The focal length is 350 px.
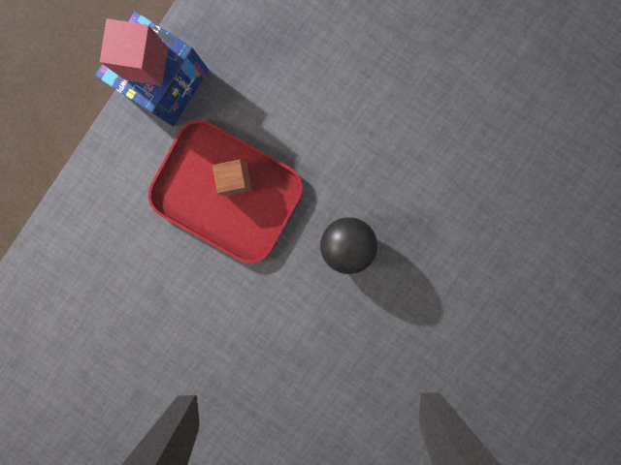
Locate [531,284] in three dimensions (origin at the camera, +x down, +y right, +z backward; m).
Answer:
(0.064, 0.273, -0.437)

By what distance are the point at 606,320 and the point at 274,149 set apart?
0.46 m

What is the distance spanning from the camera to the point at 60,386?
0.47 m

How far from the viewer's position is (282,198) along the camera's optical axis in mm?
446

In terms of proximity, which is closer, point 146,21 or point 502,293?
point 146,21

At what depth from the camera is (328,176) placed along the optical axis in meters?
0.45

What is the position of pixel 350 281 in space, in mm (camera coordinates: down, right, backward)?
(62, 51, -447)

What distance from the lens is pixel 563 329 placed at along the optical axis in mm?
436

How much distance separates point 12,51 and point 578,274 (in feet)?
3.15

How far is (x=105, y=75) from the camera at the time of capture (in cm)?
40.0

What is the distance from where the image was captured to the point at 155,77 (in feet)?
1.25

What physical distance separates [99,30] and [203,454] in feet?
2.76

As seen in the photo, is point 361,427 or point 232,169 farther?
point 361,427

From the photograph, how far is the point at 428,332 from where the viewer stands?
1.456ft

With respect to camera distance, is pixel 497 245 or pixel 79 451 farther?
pixel 79 451

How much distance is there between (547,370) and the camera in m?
0.44

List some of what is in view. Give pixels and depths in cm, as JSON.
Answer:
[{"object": "tray", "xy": [222, 216], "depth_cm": 45.0}, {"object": "cube", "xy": [232, 177], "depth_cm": 41.4}, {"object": "box", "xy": [175, 77], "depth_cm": 39.9}, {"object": "ball", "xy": [348, 245], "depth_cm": 38.0}]

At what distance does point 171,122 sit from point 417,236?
0.34 metres
